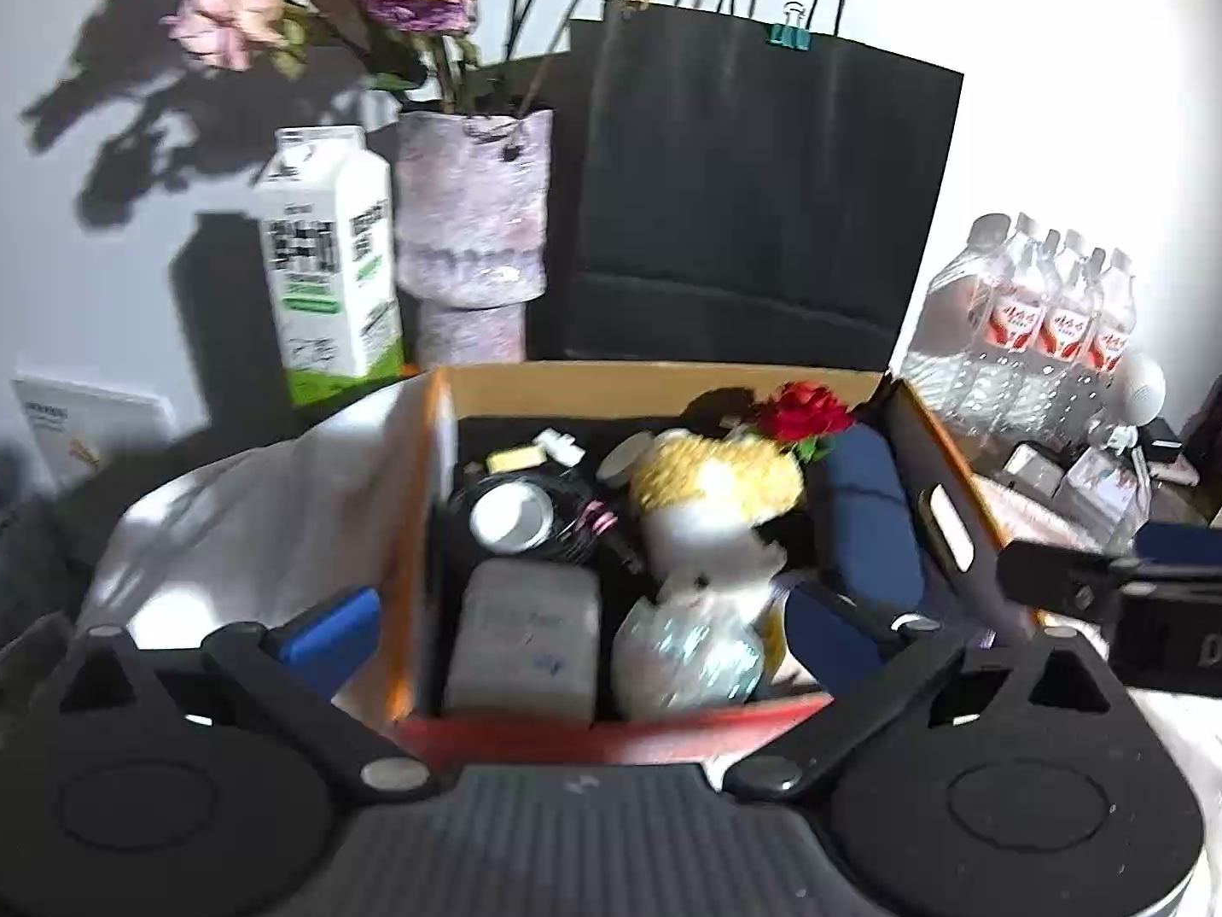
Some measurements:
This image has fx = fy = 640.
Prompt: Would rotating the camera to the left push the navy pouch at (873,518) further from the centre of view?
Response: Yes.

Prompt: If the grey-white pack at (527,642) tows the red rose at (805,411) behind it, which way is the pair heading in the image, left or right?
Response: Left.

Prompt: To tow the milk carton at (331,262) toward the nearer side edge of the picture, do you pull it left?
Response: Yes.

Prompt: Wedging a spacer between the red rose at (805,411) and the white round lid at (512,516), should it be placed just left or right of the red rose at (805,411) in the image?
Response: Left.

